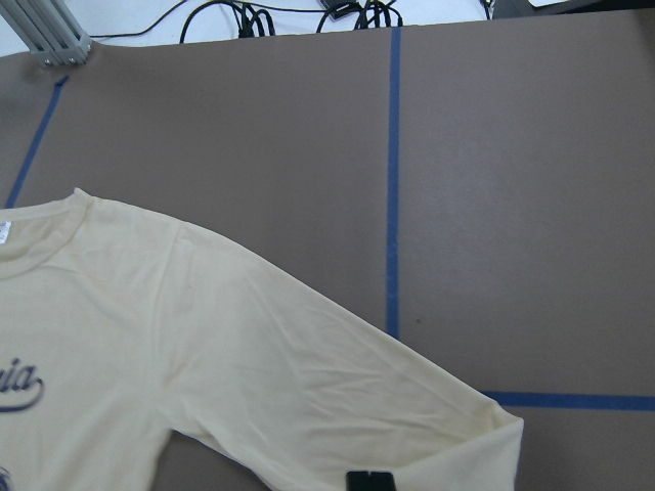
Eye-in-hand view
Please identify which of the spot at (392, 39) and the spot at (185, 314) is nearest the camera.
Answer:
The spot at (185, 314)
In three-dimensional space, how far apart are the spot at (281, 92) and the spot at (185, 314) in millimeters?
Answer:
259 millimetres
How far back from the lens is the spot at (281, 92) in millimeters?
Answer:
513 millimetres
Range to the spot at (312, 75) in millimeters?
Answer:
519 millimetres
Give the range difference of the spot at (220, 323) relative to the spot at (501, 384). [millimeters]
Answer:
53 millimetres
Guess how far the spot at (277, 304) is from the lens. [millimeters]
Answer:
401 millimetres
